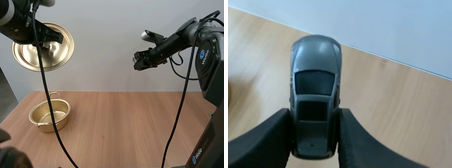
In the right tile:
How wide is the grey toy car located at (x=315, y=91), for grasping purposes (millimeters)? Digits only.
24

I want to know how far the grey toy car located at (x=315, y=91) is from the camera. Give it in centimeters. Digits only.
9.8

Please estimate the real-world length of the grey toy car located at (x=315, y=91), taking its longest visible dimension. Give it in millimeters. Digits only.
66

